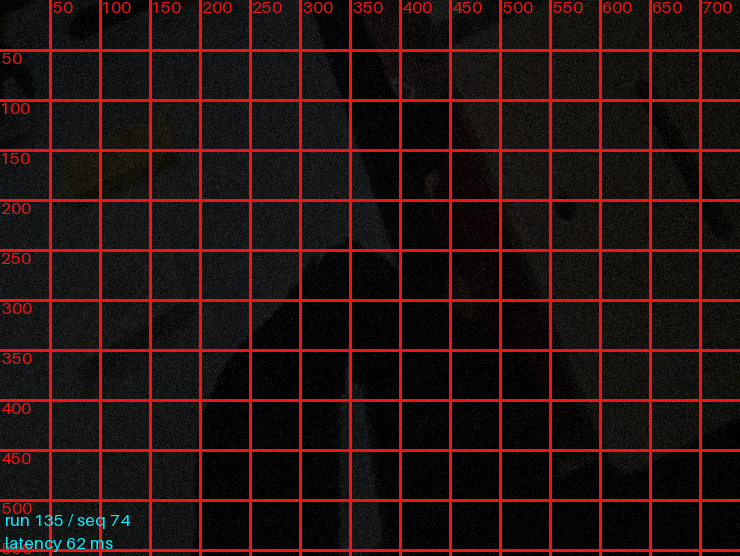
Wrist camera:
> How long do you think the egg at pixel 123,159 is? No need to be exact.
7 cm
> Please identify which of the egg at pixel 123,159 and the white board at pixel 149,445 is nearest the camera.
the white board
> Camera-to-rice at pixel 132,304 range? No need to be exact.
29 cm
